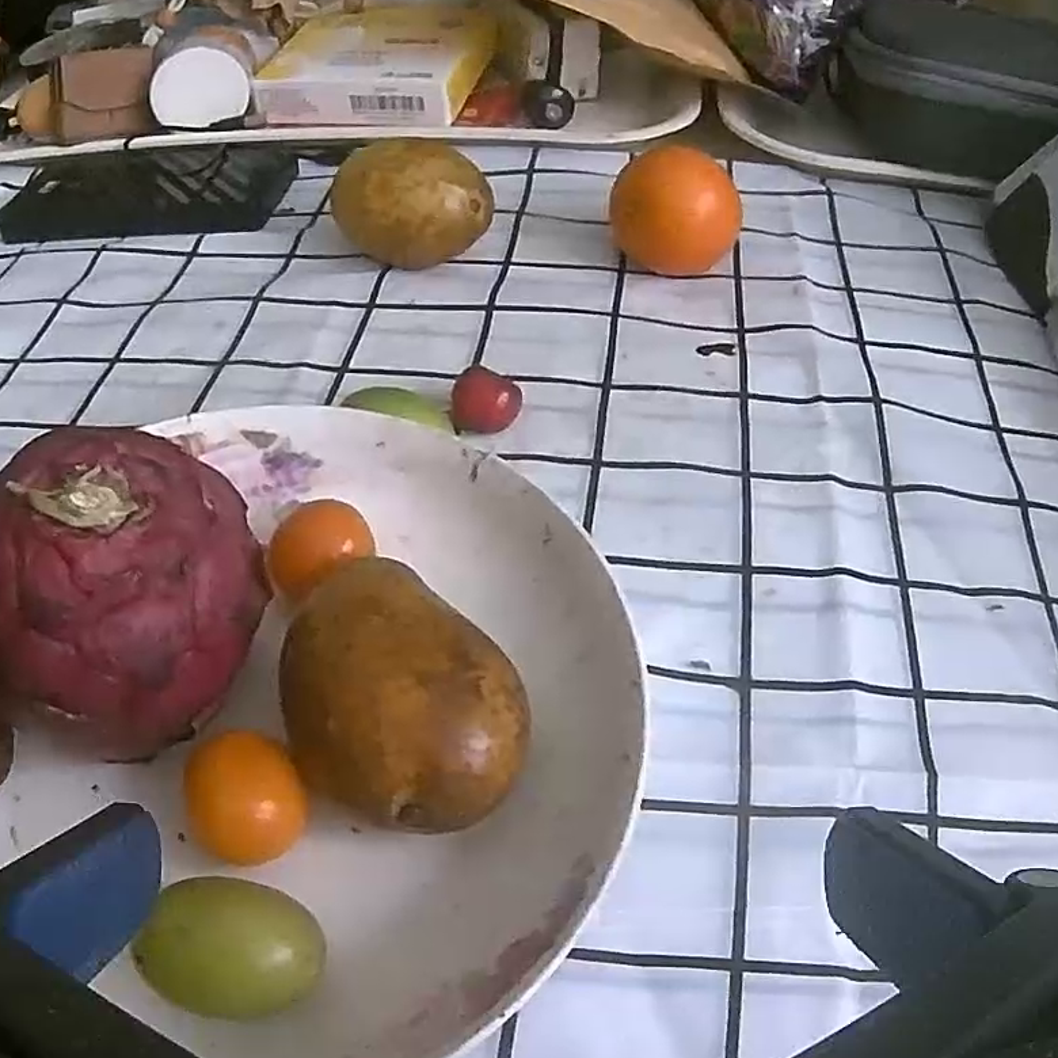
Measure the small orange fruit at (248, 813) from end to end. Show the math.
True size ≈ 3.0 cm
Edge pixels: (221, 732), (264, 861)
Size in pixels = √((264 − 221)² + (861 − 732)²) = 136 px
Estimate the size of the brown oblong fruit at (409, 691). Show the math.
True size ≈ 4.9 cm
Edge pixels: (321, 794), (470, 622)
Size in pixels = √((470 − 321)² + (794 − 622)²) = 228 px
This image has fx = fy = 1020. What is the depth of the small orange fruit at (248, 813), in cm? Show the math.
Distance = focal length × true size ÷ size in pixels = 1020 × 3.0 ÷ 136 = 22.5 cm
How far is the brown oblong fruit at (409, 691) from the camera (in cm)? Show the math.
Distance = focal length × true size ÷ size in pixels = 1020 × 4.9 ÷ 228 = 21.9 cm
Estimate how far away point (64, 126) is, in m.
0.47
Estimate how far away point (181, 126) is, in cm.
48.1
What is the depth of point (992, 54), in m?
0.38
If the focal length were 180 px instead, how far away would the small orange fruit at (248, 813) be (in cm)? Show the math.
Distance = focal length × true size ÷ size in pixels = 180 × 3.0 ÷ 136 = 4.0 cm
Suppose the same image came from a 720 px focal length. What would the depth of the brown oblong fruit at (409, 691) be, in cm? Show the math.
Distance = focal length × true size ÷ size in pixels = 720 × 4.9 ÷ 228 = 15.5 cm
